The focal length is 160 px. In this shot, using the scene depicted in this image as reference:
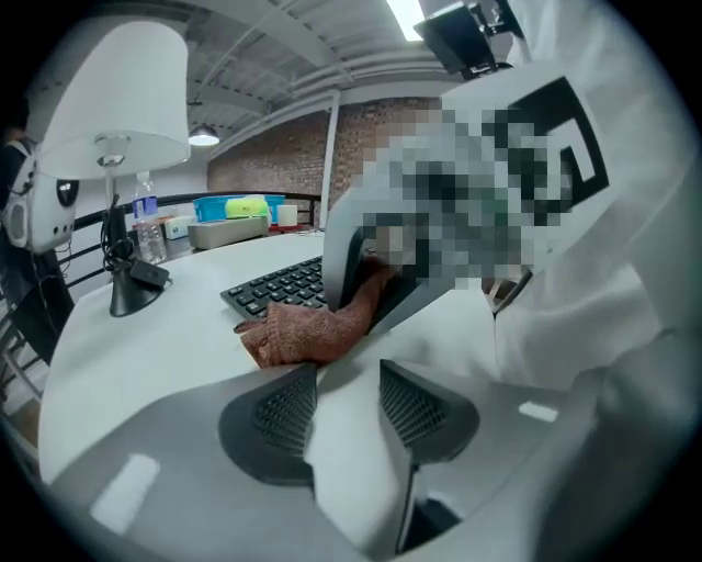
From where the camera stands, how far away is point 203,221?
1.826ft

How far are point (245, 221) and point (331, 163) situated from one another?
217.2cm

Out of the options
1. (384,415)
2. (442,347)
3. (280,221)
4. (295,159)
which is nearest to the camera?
(384,415)

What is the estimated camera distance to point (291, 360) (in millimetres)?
103

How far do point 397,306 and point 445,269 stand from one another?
46 mm

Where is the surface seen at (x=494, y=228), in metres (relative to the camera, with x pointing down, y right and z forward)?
(-0.033, 0.091, 0.084)

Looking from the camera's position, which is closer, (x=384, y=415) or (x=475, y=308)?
(x=384, y=415)

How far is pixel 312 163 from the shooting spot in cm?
225.8

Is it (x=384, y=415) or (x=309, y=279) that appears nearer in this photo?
(x=384, y=415)

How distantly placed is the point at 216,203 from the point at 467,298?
0.90 metres

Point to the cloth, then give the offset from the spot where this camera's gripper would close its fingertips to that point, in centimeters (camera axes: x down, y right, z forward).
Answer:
(298, 332), offset (-1.9, -4.2, -0.6)

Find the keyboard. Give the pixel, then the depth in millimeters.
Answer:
[274, 287], 180 millimeters

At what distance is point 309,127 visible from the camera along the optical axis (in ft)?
6.78

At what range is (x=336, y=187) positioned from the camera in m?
2.19

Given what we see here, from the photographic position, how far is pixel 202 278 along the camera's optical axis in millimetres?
219

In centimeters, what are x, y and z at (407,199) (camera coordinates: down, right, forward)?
(-5.2, 3.6, 9.6)

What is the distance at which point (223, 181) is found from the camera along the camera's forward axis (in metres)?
3.52

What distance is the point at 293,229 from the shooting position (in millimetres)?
677

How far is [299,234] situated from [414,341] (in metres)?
0.53
